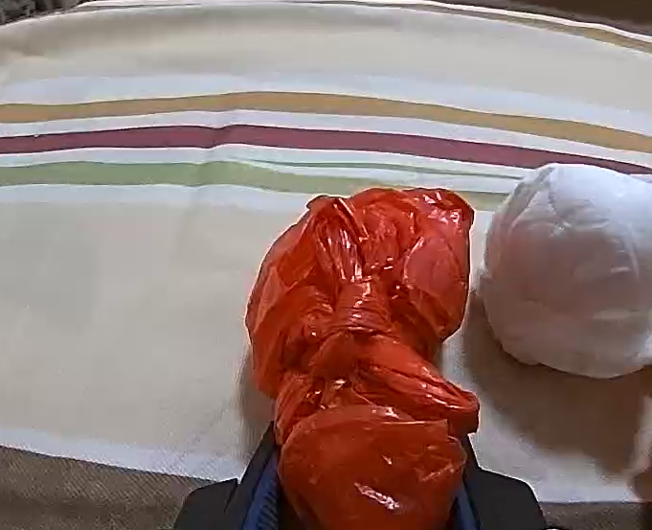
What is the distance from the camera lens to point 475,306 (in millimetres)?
151

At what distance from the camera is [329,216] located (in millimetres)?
113

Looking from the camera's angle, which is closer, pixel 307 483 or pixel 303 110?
pixel 307 483

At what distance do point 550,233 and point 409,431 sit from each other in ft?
0.167

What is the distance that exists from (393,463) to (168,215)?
4.52 inches

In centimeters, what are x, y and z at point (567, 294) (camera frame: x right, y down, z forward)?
(5.1, 0.6, 11.6)

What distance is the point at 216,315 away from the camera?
5.96 inches

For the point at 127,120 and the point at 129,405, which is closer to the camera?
the point at 129,405

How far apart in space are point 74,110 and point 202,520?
187 mm

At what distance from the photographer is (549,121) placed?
205 millimetres

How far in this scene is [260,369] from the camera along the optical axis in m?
0.111

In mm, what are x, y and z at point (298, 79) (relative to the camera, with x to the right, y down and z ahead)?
(-11, -73, 224)

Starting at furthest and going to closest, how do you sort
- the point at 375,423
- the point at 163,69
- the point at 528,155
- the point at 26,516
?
the point at 163,69
the point at 528,155
the point at 26,516
the point at 375,423

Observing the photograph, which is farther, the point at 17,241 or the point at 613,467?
the point at 17,241

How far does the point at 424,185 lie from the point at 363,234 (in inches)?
3.07

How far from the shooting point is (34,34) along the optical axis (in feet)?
0.864

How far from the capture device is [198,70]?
0.232m

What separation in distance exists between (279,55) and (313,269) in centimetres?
15.7

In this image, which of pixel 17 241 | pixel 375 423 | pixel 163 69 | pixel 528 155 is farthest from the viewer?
pixel 163 69

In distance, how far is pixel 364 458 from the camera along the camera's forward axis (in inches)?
3.58

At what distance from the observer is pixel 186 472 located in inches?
4.86

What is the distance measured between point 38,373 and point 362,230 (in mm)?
95

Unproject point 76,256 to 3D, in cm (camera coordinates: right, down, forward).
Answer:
(-7.6, -0.3, 16.7)
